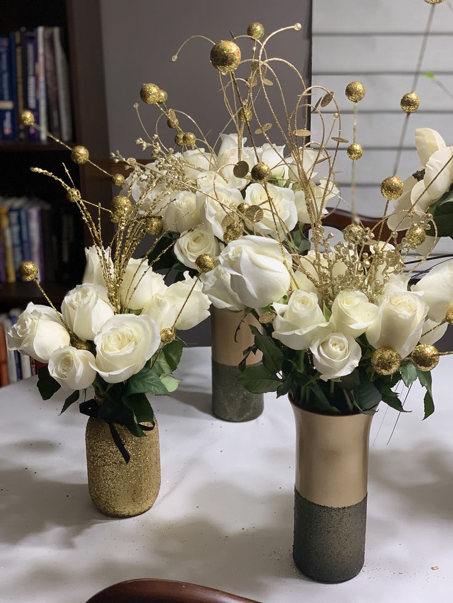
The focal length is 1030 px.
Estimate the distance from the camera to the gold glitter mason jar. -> About 4.4 feet
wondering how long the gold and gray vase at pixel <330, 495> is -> About 0.6 feet
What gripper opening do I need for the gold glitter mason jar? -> About 0.3 feet
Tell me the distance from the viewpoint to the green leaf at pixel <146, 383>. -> About 4.1 feet
